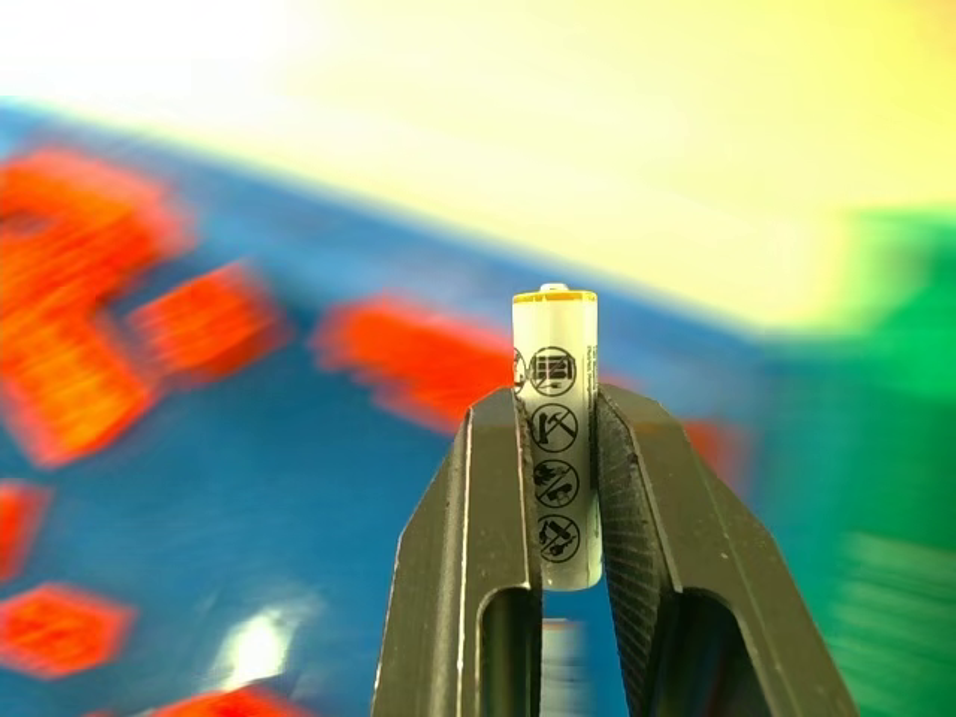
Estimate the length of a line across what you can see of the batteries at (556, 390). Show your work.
Real span ~ 5.0 cm
Opposite edges: (555, 283), (559, 590)
Span in the image = sqrt((559 - 555)**2 + (590 - 283)**2) = 307 px
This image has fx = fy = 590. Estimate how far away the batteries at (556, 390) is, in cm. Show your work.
Depth = focal length * real span / span in the image = 590 * 5.0 / 307 = 9.6 cm
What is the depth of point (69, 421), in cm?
20.6
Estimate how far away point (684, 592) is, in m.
0.057
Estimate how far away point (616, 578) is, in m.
0.077
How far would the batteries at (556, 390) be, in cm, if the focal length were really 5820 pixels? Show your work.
Depth = focal length * real span / span in the image = 5820 * 5.0 / 307 = 94.8 cm
